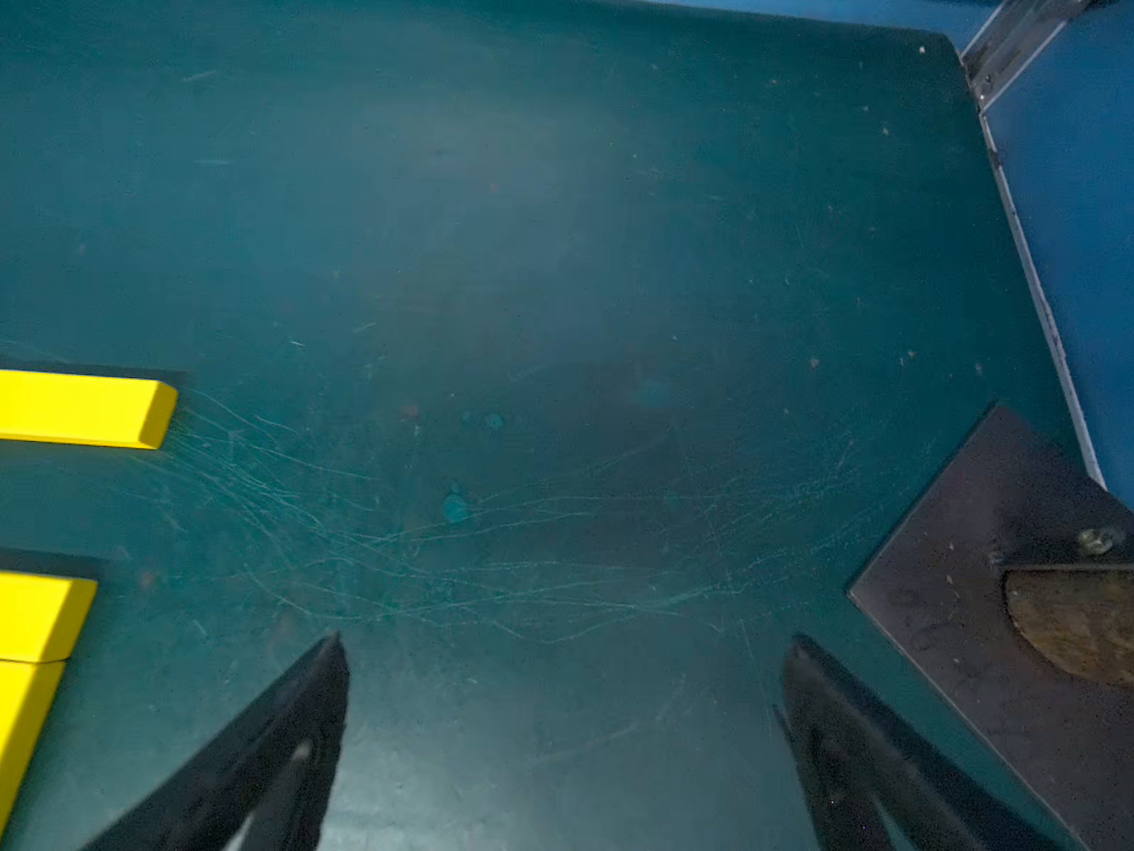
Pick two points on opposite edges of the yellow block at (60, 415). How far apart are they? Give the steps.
True span ≈ 3.3 cm
Edge pixels: (59, 443), (63, 375)
Span in pixels = √((63 − 59)² + (443 − 375)²) = 68 px
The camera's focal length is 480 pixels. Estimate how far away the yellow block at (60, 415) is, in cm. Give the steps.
Distance = focal length × true span ÷ span in pixels = 480 × 3.3 ÷ 68 = 23.3 cm
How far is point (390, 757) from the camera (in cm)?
20.1
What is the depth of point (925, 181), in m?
0.33
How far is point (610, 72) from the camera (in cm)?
35.1
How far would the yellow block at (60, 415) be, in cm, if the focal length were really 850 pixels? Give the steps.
Distance = focal length × true span ÷ span in pixels = 850 × 3.3 ÷ 68 = 41.2 cm
